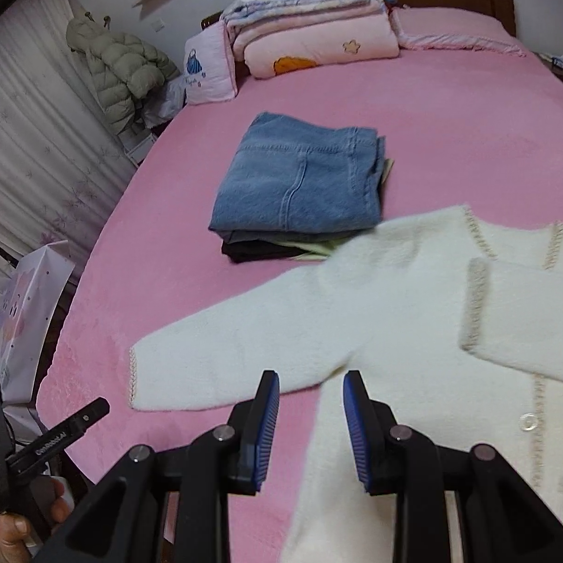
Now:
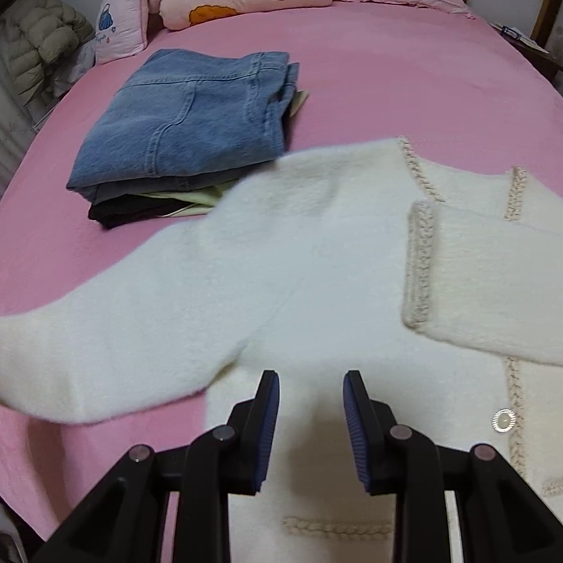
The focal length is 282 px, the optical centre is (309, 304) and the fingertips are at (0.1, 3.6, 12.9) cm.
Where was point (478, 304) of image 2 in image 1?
[515, 334]
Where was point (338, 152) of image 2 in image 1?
[419, 219]
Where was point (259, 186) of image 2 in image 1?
[364, 244]
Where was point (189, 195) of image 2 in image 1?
[309, 245]
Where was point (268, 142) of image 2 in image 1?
[370, 214]
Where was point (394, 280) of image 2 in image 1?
[455, 316]
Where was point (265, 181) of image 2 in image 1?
[368, 241]
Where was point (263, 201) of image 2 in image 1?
[367, 255]
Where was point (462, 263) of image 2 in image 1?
[505, 304]
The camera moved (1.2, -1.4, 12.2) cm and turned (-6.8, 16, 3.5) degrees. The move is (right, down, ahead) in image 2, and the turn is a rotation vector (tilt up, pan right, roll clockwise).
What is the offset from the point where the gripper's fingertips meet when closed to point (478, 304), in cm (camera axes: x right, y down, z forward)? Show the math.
Match in image 1: (515, 334)
Lens distortion: too large to triangulate
Estimated depth ≈ 24.2 cm
Right of the camera ≈ 16.6 cm
Down from the camera ≈ 0.1 cm
Offset = (right, down, depth) - fingertips = (16.6, 0.1, 24.2) - (0.1, 3.6, 12.9) = (16.5, -3.5, 11.3) cm
Between the fingers? no
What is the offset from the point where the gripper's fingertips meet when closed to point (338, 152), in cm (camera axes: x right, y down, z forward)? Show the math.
Match in image 1: (419, 219)
Lens distortion: too large to triangulate
Estimated depth ≈ 28.0 cm
Right of the camera ≈ 3.2 cm
Down from the camera ≈ -16.9 cm
Offset = (right, down, depth) - fingertips = (3.2, -16.9, 28.0) - (0.1, 3.6, 12.9) = (3.1, -20.5, 15.1) cm
Between the fingers? no
